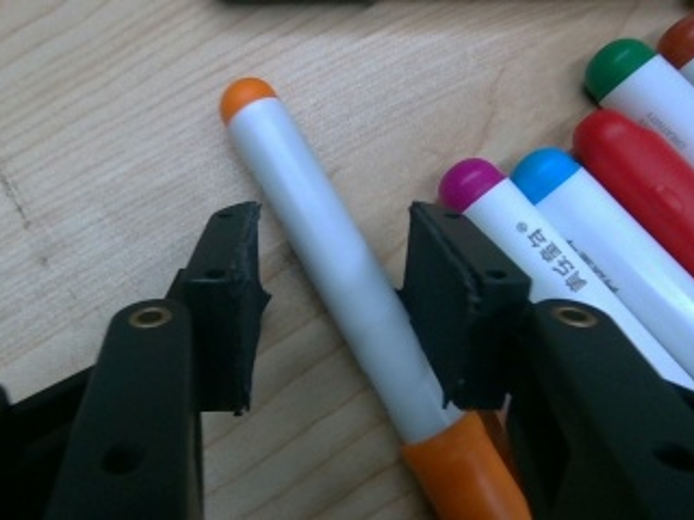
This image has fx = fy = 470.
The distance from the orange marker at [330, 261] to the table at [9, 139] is 9 cm.
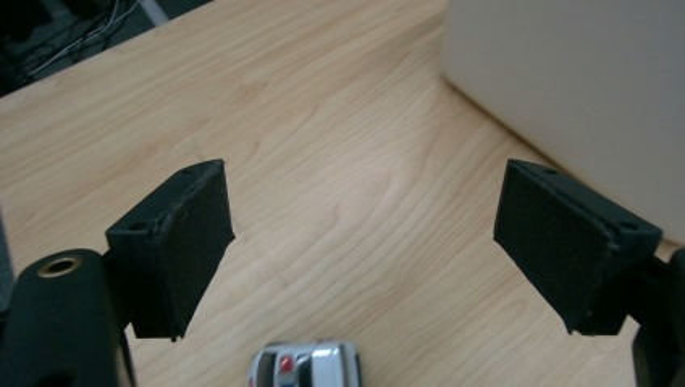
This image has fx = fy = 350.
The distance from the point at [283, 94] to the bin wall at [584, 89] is 24 cm.
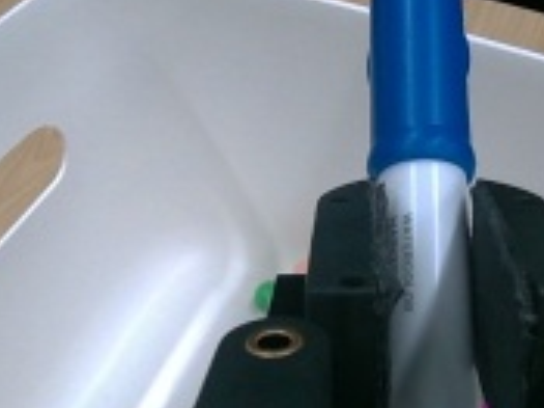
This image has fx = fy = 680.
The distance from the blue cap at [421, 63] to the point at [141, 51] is 17 cm.
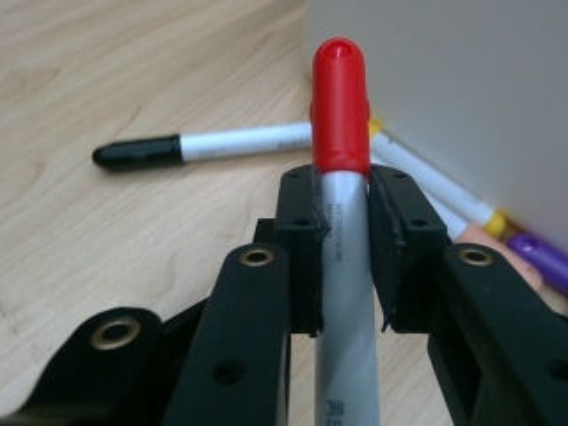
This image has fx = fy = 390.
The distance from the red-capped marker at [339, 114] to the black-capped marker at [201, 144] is 12 cm.
